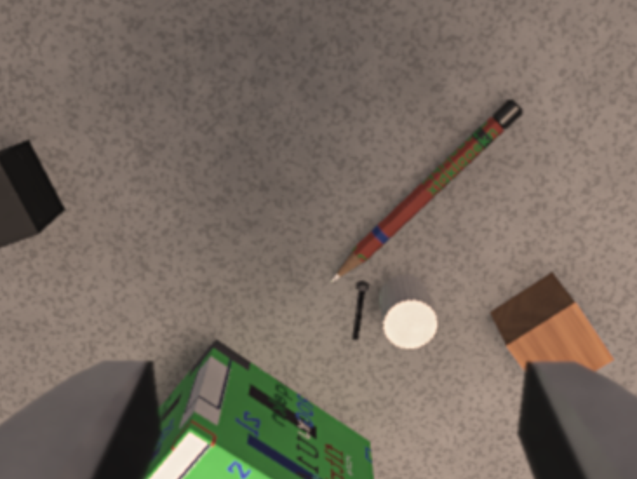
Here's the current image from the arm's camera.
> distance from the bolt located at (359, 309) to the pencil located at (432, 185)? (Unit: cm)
5.8 centimetres
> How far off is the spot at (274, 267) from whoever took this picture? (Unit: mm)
289 millimetres
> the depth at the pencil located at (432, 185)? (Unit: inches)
10.6 inches
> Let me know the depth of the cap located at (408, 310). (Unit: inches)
10.5 inches
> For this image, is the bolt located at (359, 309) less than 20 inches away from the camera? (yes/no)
Yes
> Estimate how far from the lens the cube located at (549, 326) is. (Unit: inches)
10.4 inches
